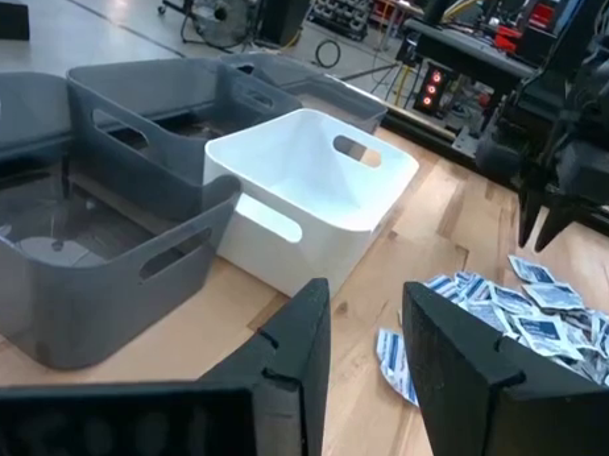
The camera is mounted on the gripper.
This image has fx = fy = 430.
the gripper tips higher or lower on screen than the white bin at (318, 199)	Lower
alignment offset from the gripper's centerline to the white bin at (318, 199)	Left 0.03m, then down 0.09m
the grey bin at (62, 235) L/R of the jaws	Left
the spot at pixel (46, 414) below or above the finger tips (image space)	Below
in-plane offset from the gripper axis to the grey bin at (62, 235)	Left 0.23m, then down 0.07m
